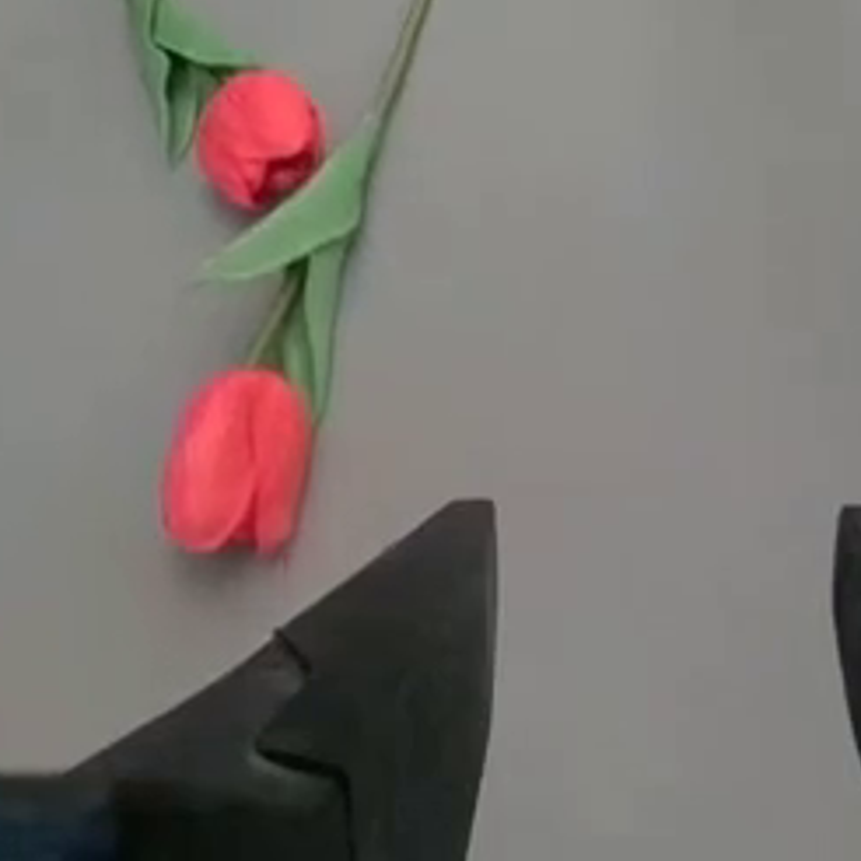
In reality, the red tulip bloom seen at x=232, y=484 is 33 mm wide.
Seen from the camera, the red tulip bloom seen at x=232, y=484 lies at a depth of 253 mm.
